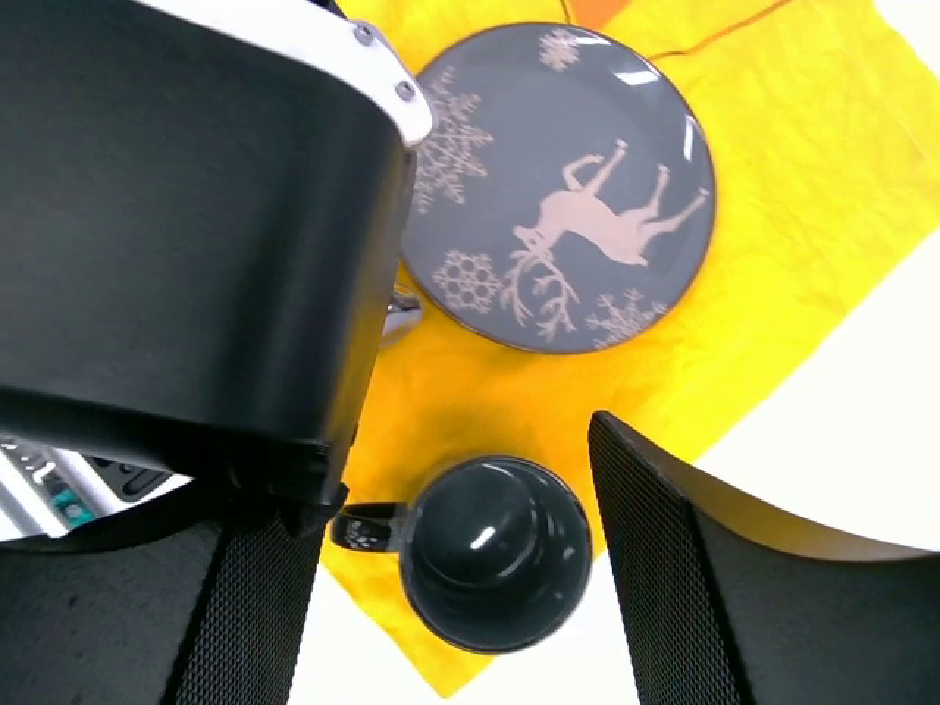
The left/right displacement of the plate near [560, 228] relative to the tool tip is 2.3 in right.
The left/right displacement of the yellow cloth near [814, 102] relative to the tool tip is 9.7 in right.
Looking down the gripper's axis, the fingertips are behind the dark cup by 1.9 in.
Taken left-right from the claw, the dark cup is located 0.5 in right.
